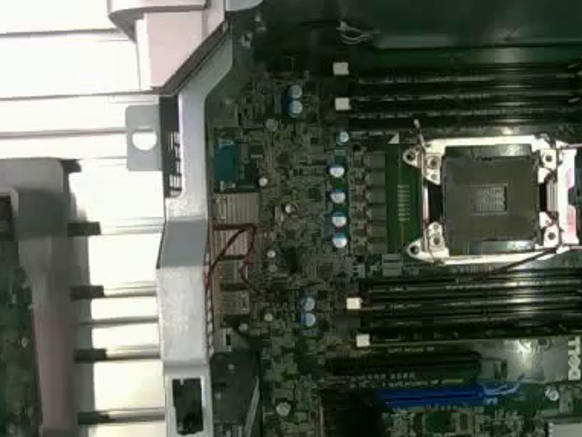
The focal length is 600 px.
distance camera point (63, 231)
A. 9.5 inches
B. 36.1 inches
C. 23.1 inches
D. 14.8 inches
D
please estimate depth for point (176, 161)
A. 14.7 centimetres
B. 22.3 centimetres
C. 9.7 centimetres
B
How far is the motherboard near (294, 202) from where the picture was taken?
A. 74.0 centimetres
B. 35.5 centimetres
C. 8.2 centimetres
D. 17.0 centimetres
B
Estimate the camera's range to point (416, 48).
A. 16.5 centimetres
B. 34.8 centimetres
B
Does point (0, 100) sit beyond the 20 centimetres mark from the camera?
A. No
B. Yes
B
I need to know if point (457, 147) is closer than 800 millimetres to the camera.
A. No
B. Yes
B
